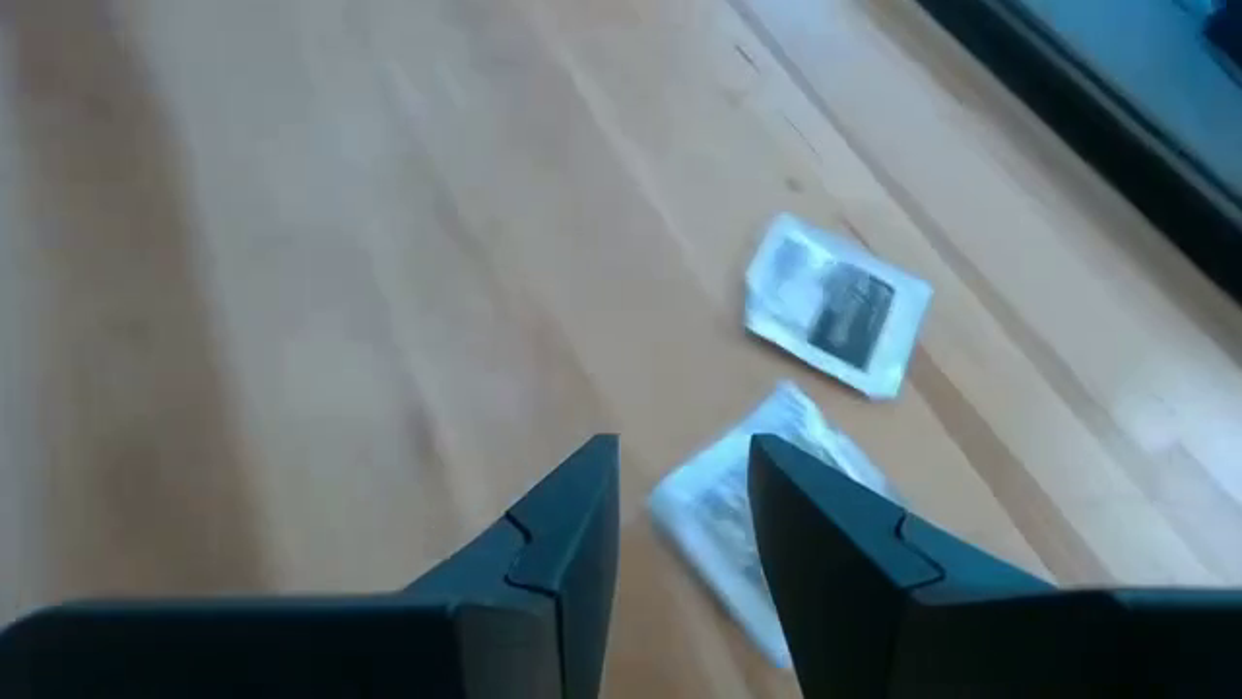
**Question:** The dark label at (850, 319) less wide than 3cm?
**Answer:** Yes

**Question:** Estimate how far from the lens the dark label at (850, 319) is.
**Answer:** 20.1cm

